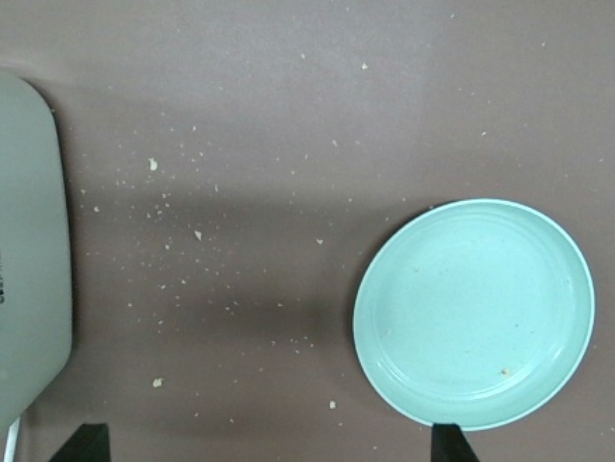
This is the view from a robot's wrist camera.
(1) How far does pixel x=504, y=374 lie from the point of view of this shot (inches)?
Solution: 19 inches.
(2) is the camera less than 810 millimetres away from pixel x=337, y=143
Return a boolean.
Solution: True
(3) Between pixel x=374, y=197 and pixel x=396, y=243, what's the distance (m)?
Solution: 0.04 metres.
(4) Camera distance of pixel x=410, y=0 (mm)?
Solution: 413 millimetres.
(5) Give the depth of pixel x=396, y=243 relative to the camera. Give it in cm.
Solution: 44 centimetres.
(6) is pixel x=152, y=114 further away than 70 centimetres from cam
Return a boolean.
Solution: False
